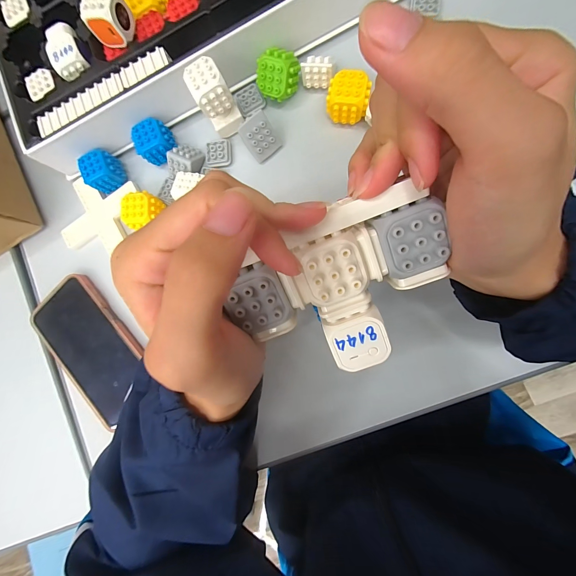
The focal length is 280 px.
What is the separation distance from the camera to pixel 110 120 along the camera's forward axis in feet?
0.897

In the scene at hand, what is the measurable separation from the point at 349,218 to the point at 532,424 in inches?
16.17

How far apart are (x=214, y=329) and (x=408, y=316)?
0.734 ft

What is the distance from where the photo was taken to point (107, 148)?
0.970 ft

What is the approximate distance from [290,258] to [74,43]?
1.100 ft

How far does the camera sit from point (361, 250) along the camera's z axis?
128 millimetres

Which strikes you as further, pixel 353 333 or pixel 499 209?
pixel 353 333

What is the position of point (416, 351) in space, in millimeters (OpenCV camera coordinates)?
(122, 60, 262)

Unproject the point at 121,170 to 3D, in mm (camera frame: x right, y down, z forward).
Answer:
(-183, -129, 303)

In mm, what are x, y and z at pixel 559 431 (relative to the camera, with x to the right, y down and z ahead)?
(750, 395, 761)

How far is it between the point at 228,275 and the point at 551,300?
13.6 cm

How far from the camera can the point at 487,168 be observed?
8.5 cm

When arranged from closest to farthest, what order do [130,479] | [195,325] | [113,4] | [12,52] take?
[195,325] < [130,479] < [113,4] < [12,52]

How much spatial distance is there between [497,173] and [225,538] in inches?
9.93

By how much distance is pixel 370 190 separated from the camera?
115mm

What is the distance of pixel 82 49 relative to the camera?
264 mm

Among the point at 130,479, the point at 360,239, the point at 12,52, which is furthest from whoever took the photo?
the point at 12,52

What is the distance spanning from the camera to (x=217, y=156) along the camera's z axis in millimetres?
290

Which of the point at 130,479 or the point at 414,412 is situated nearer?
the point at 130,479

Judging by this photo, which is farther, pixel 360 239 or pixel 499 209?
pixel 360 239

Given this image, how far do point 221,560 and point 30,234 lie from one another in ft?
1.281

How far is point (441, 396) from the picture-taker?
25.4 cm

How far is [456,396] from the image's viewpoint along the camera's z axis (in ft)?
0.822
